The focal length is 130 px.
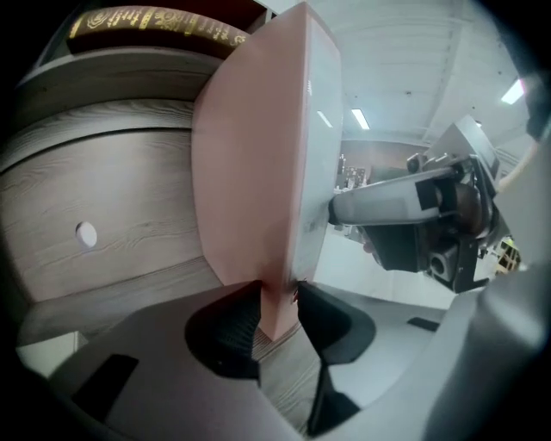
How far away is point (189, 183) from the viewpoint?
22.6cm

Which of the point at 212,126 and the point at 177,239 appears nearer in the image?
the point at 212,126

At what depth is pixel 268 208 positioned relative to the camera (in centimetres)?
8.9

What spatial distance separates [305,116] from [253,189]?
6.0cm

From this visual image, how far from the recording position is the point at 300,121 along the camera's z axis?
63mm

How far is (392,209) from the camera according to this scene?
55mm

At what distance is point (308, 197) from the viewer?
0.269 feet

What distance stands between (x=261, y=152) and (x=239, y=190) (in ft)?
0.12

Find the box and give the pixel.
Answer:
(259, 163)

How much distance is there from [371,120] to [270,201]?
3838 mm

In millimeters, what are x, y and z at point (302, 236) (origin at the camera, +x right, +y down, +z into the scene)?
(18, 12, 89)

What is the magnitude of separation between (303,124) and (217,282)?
25.8 cm

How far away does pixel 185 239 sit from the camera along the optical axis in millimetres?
248

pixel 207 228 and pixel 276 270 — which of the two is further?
pixel 207 228

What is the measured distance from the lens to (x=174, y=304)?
0.162ft

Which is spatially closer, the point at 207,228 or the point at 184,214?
the point at 207,228

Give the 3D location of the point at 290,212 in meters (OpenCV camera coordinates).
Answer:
(0.008, -0.005, 0.078)

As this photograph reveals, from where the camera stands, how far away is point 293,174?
0.236 ft
